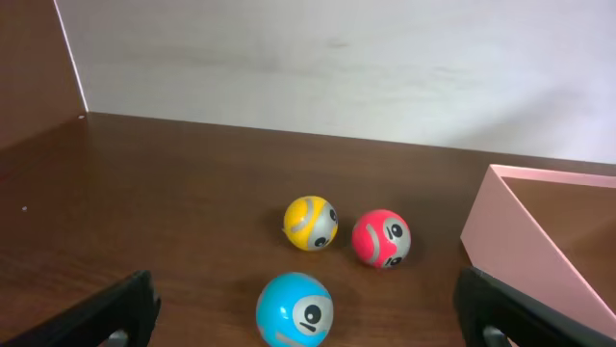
Operator: Reading the picture downward from its upper edge, which comes last, the yellow ball at column 311, row 217 or the blue ball at column 294, row 304?
Robot: The blue ball
Operator: Flicking between left and right images of a stereo camera here, which would appear to jump more: the blue ball at column 294, row 304 or the yellow ball at column 311, row 217?
Robot: The blue ball
